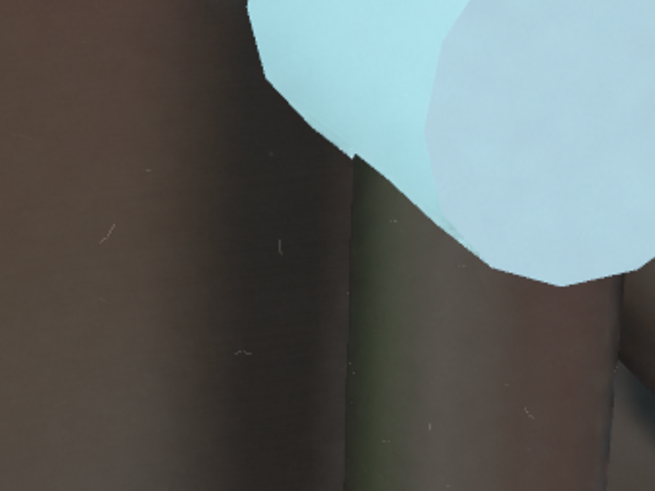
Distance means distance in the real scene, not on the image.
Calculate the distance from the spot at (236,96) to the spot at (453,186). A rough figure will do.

It's about 0.17 m.

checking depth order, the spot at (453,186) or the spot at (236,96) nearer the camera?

The spot at (453,186), it seems.

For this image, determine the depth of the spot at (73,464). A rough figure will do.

That's 0.64 m.

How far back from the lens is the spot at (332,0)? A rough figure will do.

0.47 m.

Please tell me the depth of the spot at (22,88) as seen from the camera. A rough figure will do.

It's roughly 0.58 m from the lens.

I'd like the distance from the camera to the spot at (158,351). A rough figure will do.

0.63 m, roughly.

